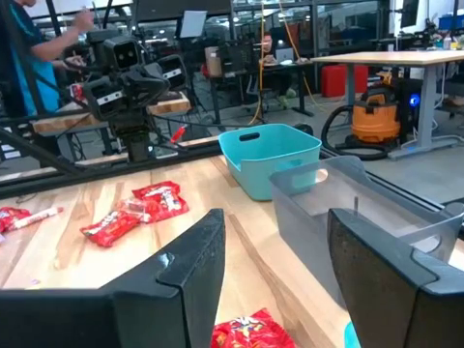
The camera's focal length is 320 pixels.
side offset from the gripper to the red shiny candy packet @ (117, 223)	left: 0.215 m
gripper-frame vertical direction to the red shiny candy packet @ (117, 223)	down
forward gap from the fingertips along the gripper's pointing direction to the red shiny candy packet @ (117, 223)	0.317 m
